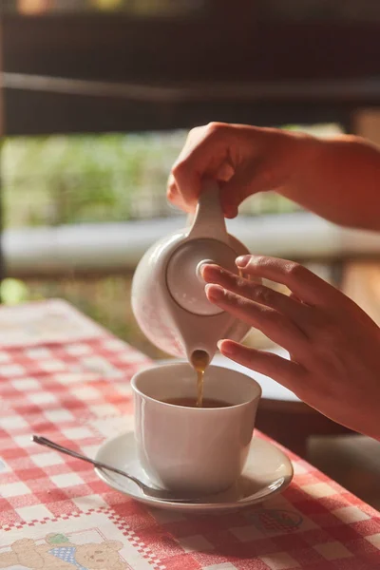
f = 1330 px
1. Find the depth of the white ceramic teapot @ (183, 283). Give it in inches. Return JSON.
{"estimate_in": 38}
2. Let me know the length of the white saucer @ (237, 497). Give it in inches. Return JSON.
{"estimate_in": 6}
3. Is the breadth of the white ceramic teapot @ (183, 283) smaller than 2 inches? Return JSON.
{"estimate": false}
4. Teleop here, how wide is the white teacup @ (194, 429) so I can set the jaws, in inches? Return JSON.
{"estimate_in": 4}
5. Okay, and how long is the metal spoon @ (109, 467), in inches? Return JSON.
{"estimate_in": 5}
